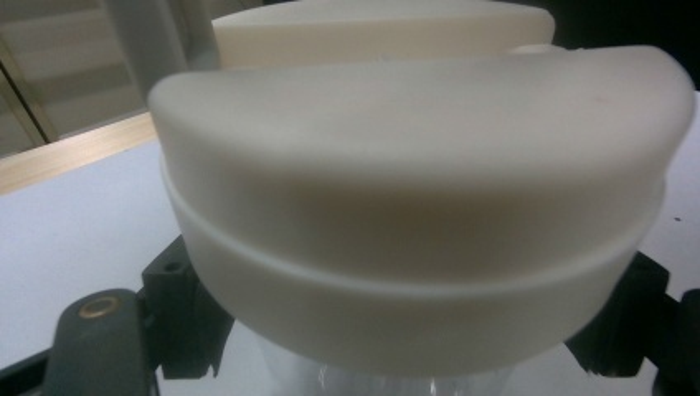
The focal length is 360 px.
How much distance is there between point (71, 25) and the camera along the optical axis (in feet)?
3.463

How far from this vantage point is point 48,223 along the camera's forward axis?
0.194 metres

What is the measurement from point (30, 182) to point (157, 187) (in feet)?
0.404

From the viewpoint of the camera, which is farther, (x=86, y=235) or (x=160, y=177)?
(x=160, y=177)

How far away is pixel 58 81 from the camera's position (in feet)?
3.558

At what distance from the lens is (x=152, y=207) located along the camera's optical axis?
205 millimetres

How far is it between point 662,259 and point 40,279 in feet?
0.982

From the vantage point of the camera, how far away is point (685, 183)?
22.7 cm

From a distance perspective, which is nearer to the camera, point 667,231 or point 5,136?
point 667,231

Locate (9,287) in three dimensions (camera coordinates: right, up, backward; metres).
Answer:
(-0.154, -0.040, -0.161)

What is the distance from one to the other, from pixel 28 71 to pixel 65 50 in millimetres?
114

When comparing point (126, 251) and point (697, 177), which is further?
point (697, 177)

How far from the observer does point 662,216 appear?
202mm

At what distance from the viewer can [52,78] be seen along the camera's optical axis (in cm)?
106.9

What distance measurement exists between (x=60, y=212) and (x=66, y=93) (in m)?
1.212

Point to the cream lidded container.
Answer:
[421, 223]

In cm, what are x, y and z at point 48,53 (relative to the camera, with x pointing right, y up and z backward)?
(-88.3, 42.4, -104.2)

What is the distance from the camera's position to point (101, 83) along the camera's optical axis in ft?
3.844
